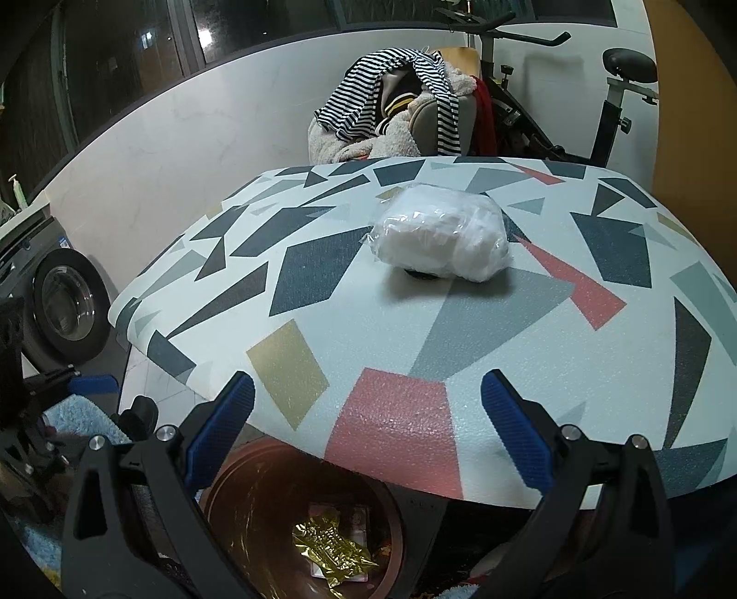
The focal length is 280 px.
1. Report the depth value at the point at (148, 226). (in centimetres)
About 96.3cm
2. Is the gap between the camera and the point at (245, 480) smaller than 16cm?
Nope
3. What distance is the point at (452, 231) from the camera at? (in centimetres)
About 20.3cm
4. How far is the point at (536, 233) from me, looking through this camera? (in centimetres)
About 26.3cm
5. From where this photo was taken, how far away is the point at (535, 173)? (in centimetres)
About 40.1cm
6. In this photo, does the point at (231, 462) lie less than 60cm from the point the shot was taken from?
Yep
